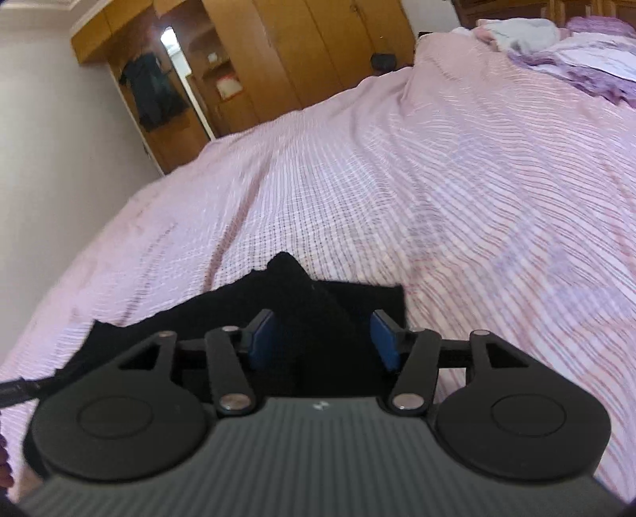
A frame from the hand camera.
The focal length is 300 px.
1. Determine whether the spot at pixel (159, 109) is positioned farther from the camera than the bedspread at (437, 179).
Yes
2. how far away is the spot at pixel (369, 37) from the camera in this shot
Answer in a sentence.
The distance between the camera and the spot at pixel (369, 37) comes out to 7.3 feet.
3. Is the spot at pixel (128, 166) nearer the camera than the spot at pixel (431, 156) is?
No
4. which of the spot at pixel (262, 102) and the spot at pixel (337, 258) does the camera see from farther away
Answer in a sentence.
Between the spot at pixel (262, 102) and the spot at pixel (337, 258), the more distant from the lens is the spot at pixel (262, 102).
